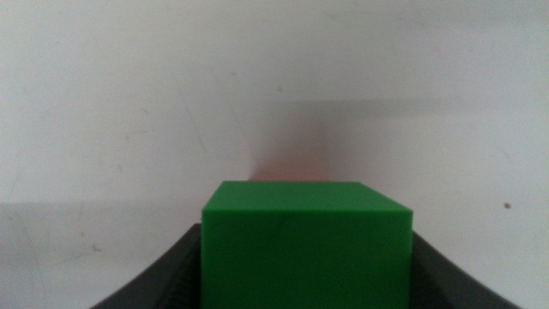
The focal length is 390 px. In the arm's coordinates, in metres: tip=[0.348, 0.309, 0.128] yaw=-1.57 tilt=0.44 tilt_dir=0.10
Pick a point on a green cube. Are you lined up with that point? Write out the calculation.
Green cube: pixel (305, 249)
Where the gripper would land: (296, 257)
Error right in the picture: about 0.003 m
Error up in the picture: about 0.005 m
Picture right, in the arm's axes = (cos(yaw), sin(yaw)) = (cos(-1.57), sin(-1.57)) = (0.001, -1.000)
Picture up, in the arm's axes = (-sin(yaw), cos(yaw)) = (1.000, 0.001)
Move = error right * picture right + error up * picture up = 0.003 * (0.001, -1.000) + 0.005 * (1.000, 0.001) = (0.005, -0.003) m
Target = tip + move = (0.348, 0.309) + (0.005, -0.003) = (0.353, 0.306) m
Length of the move = sqrt(0.005^2 + (-0.003)^2) = 0.006 m
Lined up (within 0.02 m)? 0.006 < 0.02, so yes
